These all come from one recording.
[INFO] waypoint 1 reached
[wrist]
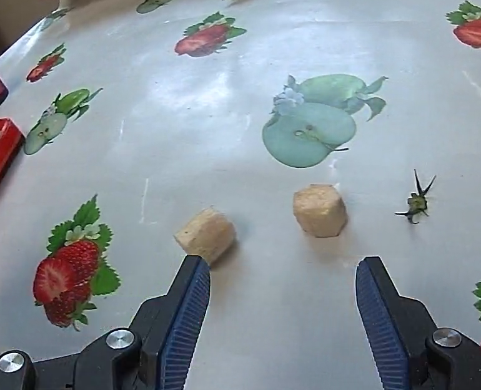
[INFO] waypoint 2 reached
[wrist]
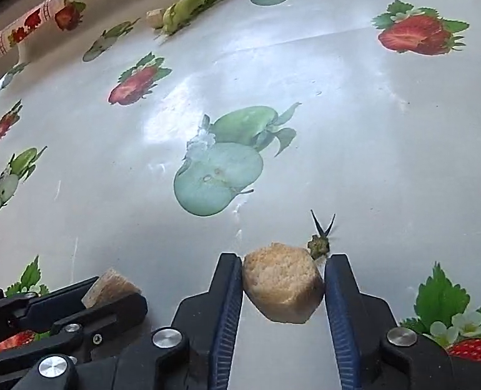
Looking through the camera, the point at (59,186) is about 0.31 metres away.
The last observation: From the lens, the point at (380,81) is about 0.24 metres away.
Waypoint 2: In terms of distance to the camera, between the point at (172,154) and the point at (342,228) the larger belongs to the point at (172,154).
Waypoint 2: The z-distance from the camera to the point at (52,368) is 0.07 metres.
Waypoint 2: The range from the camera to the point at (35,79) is 0.55 metres.
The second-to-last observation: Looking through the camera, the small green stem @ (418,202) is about 0.19 metres away.
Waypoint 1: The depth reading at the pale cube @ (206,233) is 0.19 metres.
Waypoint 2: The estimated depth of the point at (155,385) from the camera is 0.07 metres.
